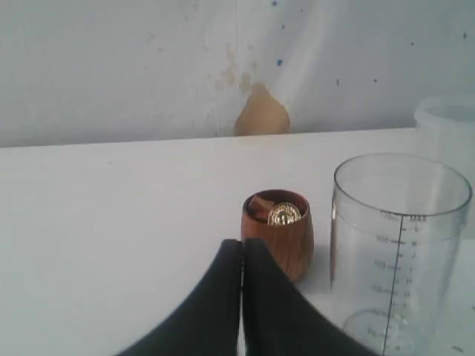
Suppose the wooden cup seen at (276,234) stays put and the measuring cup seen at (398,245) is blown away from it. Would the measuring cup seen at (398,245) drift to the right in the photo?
Yes.
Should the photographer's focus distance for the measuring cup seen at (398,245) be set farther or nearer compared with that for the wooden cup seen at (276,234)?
Nearer.
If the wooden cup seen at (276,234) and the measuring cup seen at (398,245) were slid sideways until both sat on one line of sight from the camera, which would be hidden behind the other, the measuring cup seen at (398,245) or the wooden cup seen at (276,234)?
The wooden cup.
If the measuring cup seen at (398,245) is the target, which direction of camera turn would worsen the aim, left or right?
Left.
